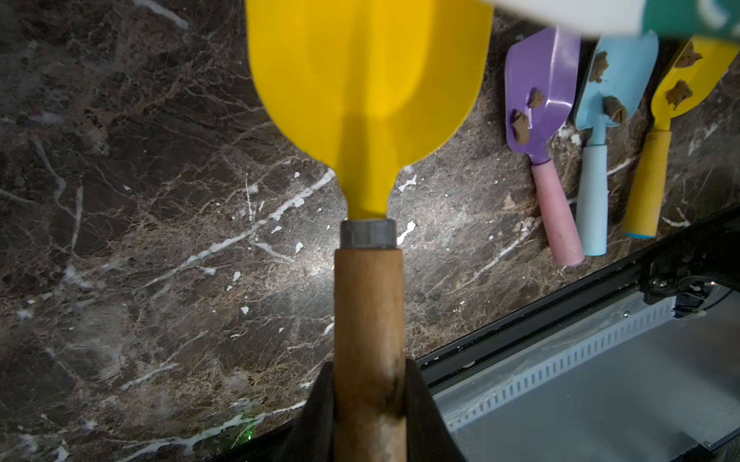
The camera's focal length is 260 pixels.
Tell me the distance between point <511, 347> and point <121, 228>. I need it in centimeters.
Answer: 40.1
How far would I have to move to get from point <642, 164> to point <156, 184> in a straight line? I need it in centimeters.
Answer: 44.5
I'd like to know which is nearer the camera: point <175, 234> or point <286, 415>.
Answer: point <175, 234>
